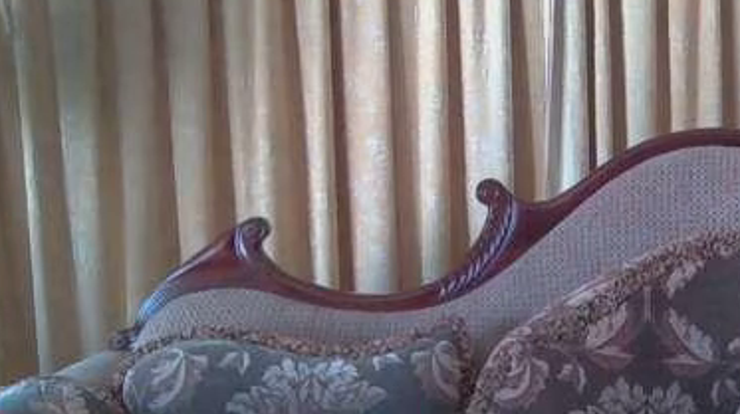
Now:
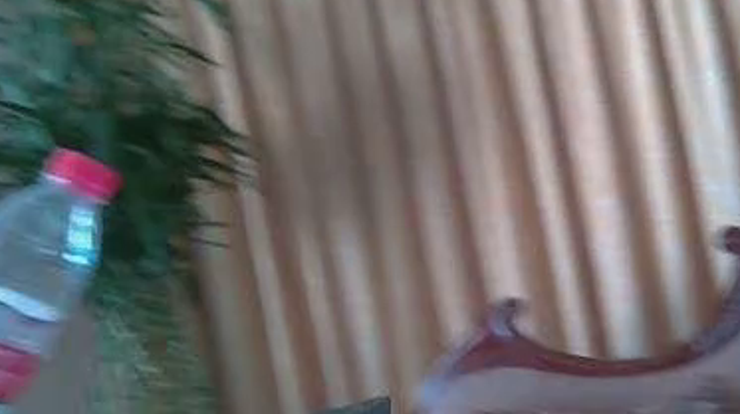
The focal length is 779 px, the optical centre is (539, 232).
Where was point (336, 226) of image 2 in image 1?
[66, 116]
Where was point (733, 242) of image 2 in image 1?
[490, 197]
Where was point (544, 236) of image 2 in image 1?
[304, 166]
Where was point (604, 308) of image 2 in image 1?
[354, 247]
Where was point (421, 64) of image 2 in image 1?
out of view
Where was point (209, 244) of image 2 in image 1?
out of view
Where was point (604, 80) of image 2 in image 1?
[391, 19]
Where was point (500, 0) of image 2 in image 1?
out of view
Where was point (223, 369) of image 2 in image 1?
out of view
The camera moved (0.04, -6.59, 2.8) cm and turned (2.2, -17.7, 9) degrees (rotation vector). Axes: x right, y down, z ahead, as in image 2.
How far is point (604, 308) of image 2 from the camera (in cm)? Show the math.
Match in image 1: (354, 247)
Lens distortion: small
With the camera's turn undone = (354, 247) rotated by (-2.2, 17.7, -9) degrees = (604, 286)
Parallax in y = 286 - 308 = -22 px
Pixels from centre = 286 - 232 = 54 px
Depth = (focal length · move down - pixels from centre · move ahead) / parallax = (779 · (-6.59) - 54 · 2.8) / (-22) = (-5133.61 - 151.2) / (-22) = -5284.81 / (-22) = 240.2 cm
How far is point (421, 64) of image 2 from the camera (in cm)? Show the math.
Match in image 1: out of view, so can't triangulate
Estimated depth ≈ 247.6 cm
